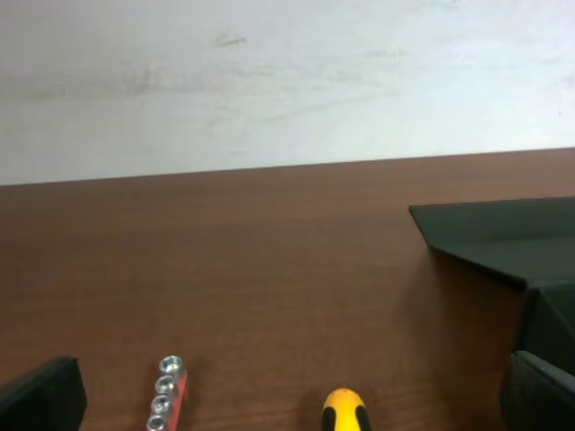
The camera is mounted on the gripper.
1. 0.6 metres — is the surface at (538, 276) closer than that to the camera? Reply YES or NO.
YES
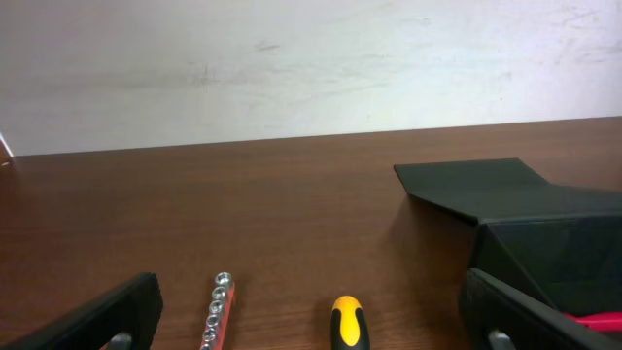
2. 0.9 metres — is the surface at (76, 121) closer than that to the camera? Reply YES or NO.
YES
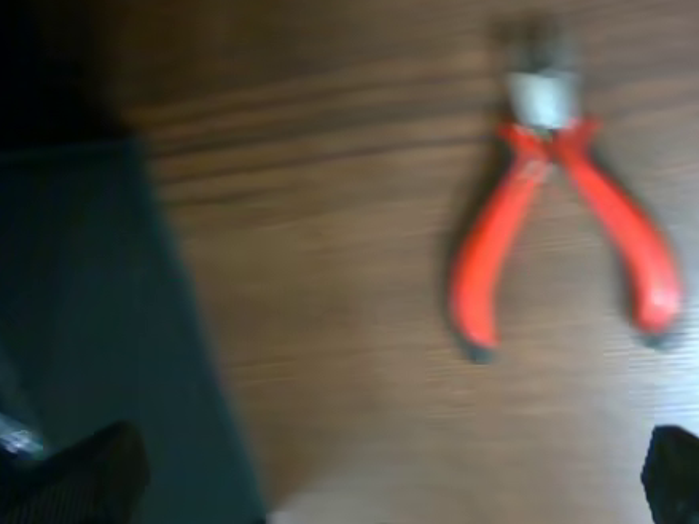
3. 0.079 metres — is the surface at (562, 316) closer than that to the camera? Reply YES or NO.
NO
